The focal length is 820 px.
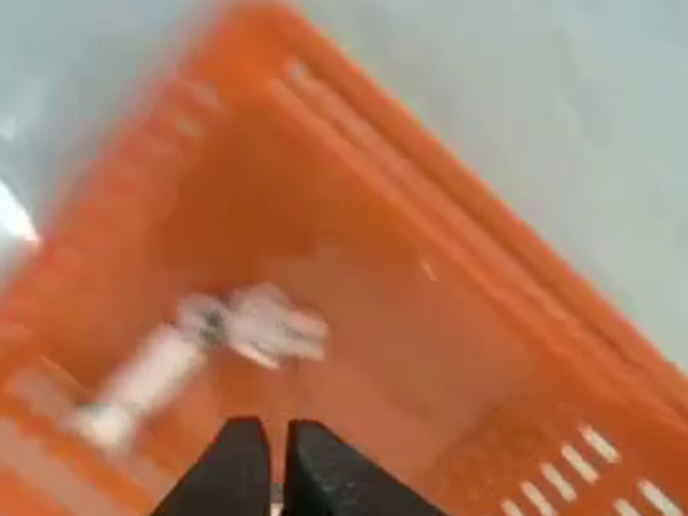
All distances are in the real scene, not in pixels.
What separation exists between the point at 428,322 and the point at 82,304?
0.089m

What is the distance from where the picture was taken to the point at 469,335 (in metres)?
0.221

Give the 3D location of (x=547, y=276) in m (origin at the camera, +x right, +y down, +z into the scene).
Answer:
(0.038, 0.004, 0.164)

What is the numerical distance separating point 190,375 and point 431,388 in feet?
0.209

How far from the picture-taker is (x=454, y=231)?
0.189m

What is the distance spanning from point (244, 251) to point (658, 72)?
11.1 cm

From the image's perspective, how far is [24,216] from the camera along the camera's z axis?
0.200 metres

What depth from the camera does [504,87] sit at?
0.214m

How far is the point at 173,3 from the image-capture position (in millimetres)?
197

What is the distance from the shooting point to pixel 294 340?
0.205 m

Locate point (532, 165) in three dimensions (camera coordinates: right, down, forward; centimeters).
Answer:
(4.6, -2.3, 21.9)

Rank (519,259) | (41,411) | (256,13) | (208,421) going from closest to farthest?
(256,13) < (519,259) < (41,411) < (208,421)

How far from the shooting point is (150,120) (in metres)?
0.150

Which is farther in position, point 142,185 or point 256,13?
point 142,185

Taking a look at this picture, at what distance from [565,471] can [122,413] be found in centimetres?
11.6

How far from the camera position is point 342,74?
0.493 feet

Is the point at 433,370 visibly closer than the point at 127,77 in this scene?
No

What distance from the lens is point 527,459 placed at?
0.229 m

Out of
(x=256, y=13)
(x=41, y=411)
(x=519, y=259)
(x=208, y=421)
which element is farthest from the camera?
(x=208, y=421)

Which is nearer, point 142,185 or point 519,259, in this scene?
point 519,259

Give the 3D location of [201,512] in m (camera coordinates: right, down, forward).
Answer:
(-0.014, 0.024, 0.075)

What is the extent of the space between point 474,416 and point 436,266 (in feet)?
0.142

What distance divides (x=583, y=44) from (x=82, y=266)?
0.133 m
